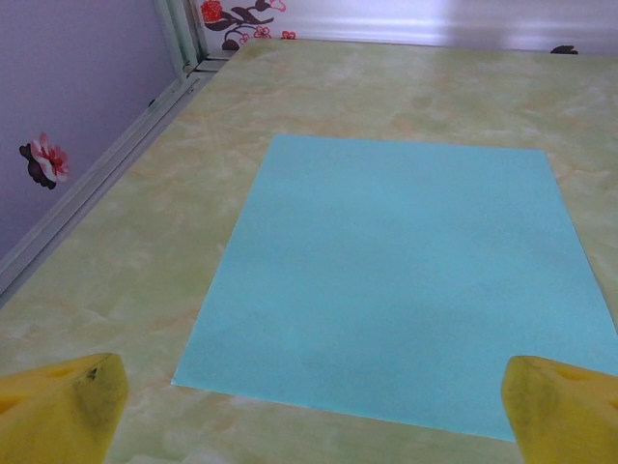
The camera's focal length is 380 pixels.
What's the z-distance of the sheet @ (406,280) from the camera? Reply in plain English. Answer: The sheet @ (406,280) appears at a camera distance of 199mm.
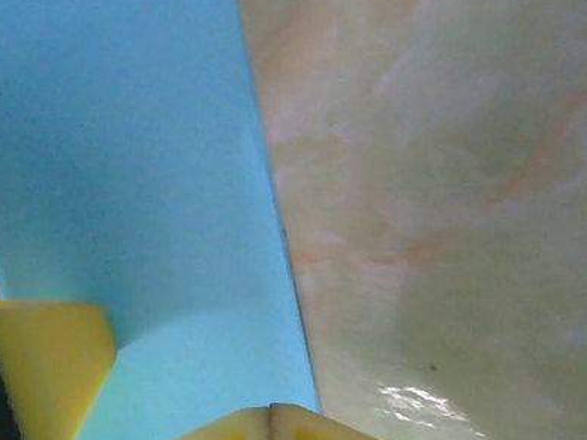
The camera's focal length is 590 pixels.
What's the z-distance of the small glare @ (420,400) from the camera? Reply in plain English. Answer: The small glare @ (420,400) appears at a camera distance of 103mm.
